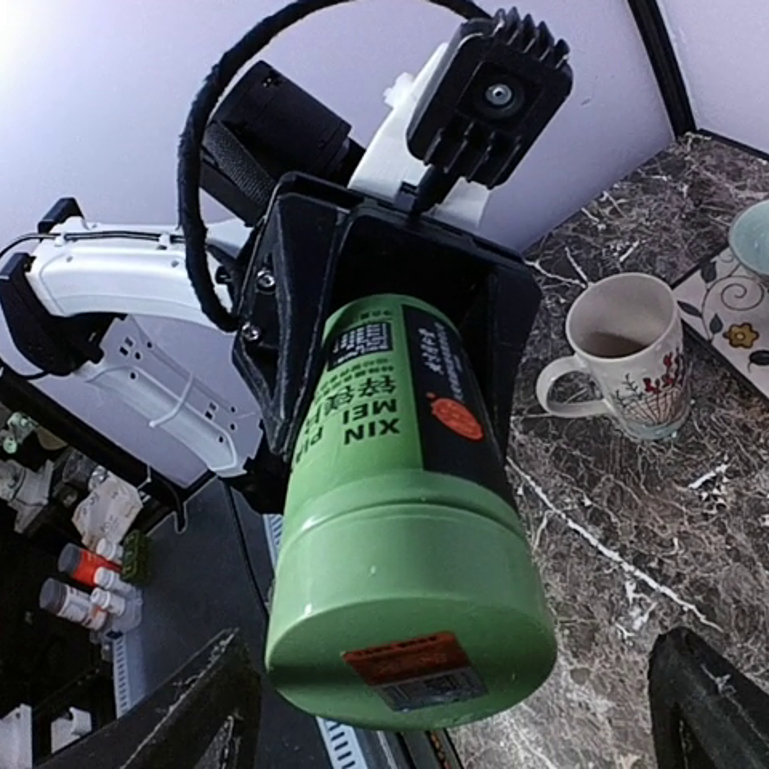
If the gripper must move away from the white patterned mug, should it shift right or left in this view?
left

If both were identical tools, which would look smaller to this wrist camera, the bottle at (412, 624) or the white patterned mug?
the white patterned mug

If the camera image is displayed rotated a half-turn, which side, left or right, would the bottle at (412, 624) be on relative to the white patterned mug?
right

If you convert top-origin pixel y to y-up coordinates using y' = height - y, which has the smaller y', the white patterned mug or the bottle at (412, 624)?
the bottle

If the picture loses rows of pixels from its top, does the white patterned mug outlast the bottle at (412, 624)?
no

